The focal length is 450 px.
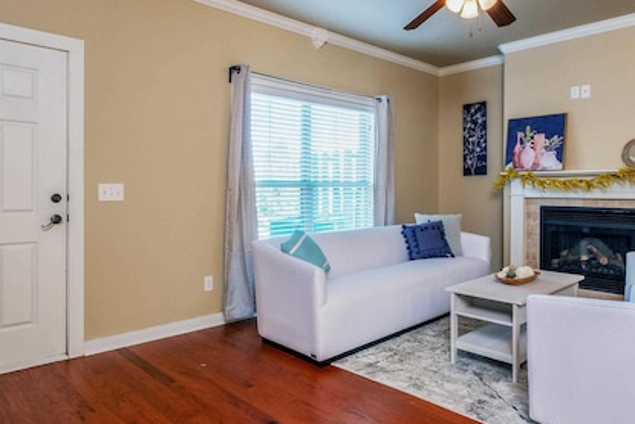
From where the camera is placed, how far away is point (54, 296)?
3121 millimetres

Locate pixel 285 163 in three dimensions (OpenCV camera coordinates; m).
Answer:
(-0.30, -0.48, 4.35)

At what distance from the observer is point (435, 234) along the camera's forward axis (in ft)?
13.8

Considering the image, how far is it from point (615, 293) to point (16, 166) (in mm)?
5085

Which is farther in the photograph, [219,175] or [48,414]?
[219,175]

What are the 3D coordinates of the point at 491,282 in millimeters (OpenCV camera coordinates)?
(1208, 482, 2997)

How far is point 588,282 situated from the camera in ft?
14.4

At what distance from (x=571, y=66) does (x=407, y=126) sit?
1.93 metres

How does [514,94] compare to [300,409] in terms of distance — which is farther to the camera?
[514,94]

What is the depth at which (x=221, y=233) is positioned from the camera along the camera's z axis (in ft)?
12.8

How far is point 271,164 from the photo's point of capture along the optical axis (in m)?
4.24

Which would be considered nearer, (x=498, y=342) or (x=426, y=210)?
(x=498, y=342)

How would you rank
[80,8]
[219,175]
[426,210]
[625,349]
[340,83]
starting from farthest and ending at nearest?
[426,210] > [340,83] > [219,175] > [80,8] > [625,349]

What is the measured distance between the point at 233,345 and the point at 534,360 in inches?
84.9

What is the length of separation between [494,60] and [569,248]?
241 cm

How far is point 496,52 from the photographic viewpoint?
505cm

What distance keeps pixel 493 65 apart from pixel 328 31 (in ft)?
7.21

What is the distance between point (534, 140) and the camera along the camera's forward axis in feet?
14.9

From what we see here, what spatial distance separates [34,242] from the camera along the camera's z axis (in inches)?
120

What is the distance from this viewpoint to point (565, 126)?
14.2 ft

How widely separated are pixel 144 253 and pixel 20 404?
1.22 m

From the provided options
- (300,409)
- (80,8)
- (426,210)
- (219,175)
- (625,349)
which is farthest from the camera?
(426,210)

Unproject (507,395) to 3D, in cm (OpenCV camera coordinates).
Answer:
(104, 99, 238)
